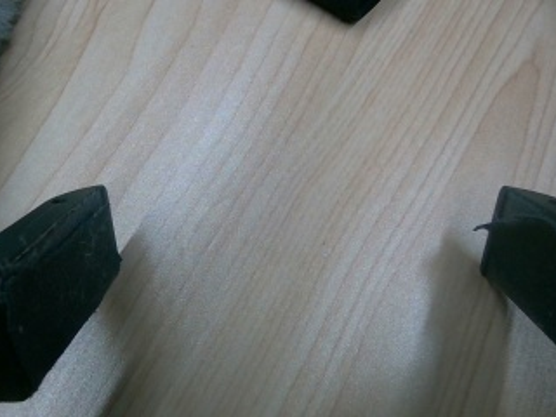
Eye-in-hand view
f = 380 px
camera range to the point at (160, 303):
9 cm.
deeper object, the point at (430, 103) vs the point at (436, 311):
The point at (430, 103).
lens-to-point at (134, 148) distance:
11 cm.
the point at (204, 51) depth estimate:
12 cm.
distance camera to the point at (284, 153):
11 cm.
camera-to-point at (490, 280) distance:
9 cm.
